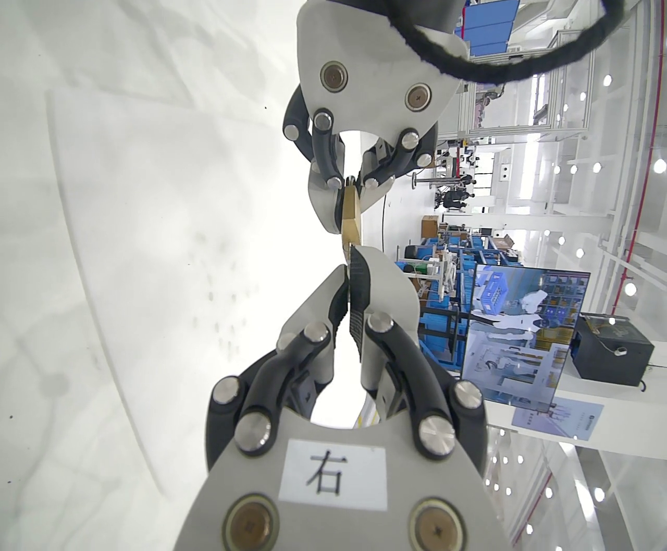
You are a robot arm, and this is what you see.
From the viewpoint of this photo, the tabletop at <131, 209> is 15 cm away.
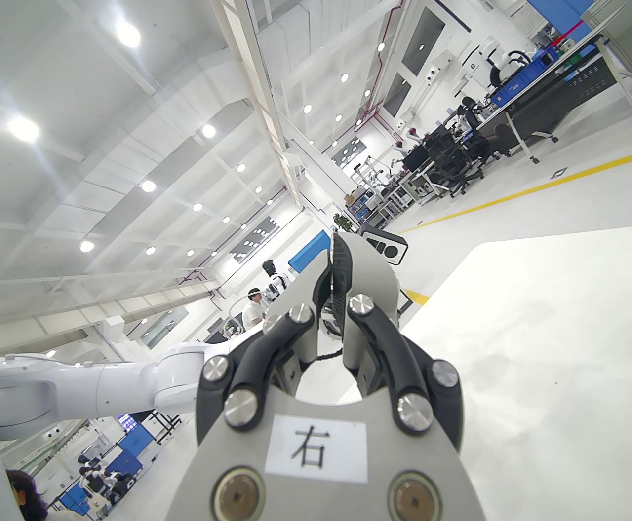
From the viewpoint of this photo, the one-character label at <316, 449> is 6 cm away.
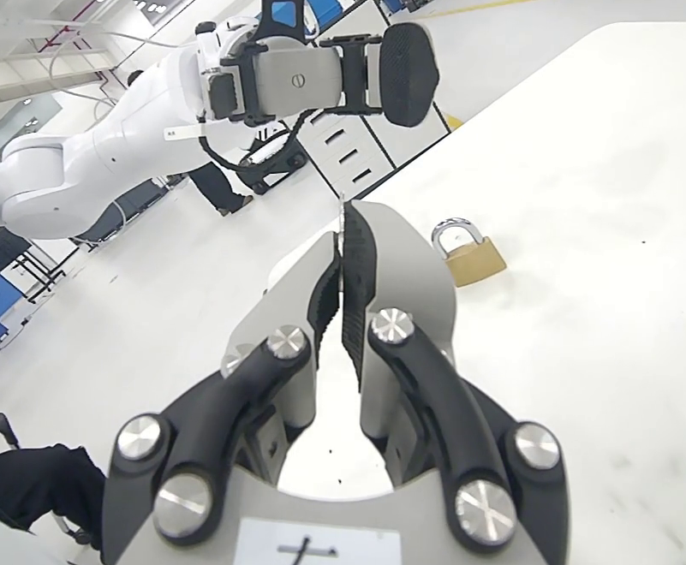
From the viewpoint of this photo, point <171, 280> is 349 cm away.
